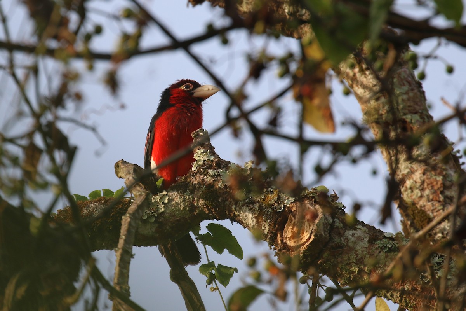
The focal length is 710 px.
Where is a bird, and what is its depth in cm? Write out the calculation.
Pixel: (176, 139)
Endpoints: (177, 81), (183, 264)
Size in pixels = sqrt((183 - 177)^2 + (264 - 81)^2) = 183 px
Real size ≈ 25.3 cm
Depth = focal length * real size / size in pixels = 710 * 25.3 / 183 = 98.2 cm
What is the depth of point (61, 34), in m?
0.456
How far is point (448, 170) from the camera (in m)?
0.578
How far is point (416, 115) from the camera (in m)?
0.586
